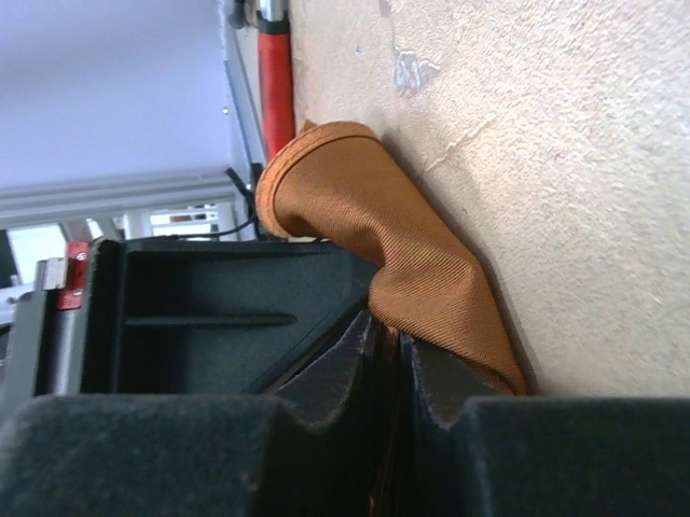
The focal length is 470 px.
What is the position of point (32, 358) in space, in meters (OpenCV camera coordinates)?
(-0.084, 0.027, 0.134)

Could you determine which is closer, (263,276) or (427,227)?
(427,227)

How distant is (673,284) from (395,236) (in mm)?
64

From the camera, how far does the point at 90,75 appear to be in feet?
1.81

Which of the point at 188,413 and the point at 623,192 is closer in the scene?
the point at 188,413

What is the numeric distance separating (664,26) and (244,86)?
0.46 m

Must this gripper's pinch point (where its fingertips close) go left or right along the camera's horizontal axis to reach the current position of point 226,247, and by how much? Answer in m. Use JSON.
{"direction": "left", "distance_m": 0.049}

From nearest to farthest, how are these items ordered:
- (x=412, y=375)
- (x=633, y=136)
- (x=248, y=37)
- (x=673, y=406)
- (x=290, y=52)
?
1. (x=673, y=406)
2. (x=633, y=136)
3. (x=412, y=375)
4. (x=290, y=52)
5. (x=248, y=37)

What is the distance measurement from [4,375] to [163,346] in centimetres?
4.0

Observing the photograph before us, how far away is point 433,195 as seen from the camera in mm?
130

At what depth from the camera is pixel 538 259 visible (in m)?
0.09

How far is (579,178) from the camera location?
0.251ft

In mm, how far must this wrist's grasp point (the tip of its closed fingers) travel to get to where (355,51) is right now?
95

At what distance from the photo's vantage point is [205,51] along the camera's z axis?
56.2 centimetres

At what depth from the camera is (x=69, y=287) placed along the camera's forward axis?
5.48 inches

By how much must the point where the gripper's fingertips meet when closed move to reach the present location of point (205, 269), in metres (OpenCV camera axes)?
(-0.057, -0.014, 0.003)

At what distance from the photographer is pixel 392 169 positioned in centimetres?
13.4

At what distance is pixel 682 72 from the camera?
56 millimetres

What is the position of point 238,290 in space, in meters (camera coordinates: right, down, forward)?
(-0.032, 0.010, 0.148)

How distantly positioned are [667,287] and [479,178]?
0.05m

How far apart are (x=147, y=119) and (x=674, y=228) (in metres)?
0.66

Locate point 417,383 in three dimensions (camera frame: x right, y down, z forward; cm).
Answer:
(1.4, 2.4, 8.6)

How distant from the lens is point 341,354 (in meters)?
0.10

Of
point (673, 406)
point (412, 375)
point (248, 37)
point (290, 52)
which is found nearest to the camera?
point (673, 406)

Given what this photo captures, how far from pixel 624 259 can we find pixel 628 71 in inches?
1.11

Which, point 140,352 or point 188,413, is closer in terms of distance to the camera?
point 188,413

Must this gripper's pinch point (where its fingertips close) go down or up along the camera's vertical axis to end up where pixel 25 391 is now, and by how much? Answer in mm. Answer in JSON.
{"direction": "down", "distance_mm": 18}
